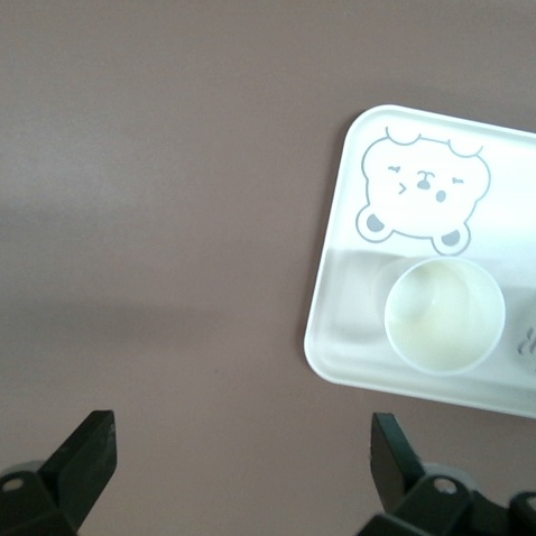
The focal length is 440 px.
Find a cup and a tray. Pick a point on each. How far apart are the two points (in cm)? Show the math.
Cup: at (442, 303), depth ≈ 35.6 cm
Tray: at (525, 204), depth ≈ 34.4 cm
Difference in the image plane ≈ 10.1 cm
Depth difference = 35.6 − 34.4 = 1.2 cm
Distance = √(difference in the image plane² + depth difference²) = √(10.1² + 1.2²) = 10.2 cm
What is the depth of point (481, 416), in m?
0.371
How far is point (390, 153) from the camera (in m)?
0.338
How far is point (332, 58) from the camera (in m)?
0.332
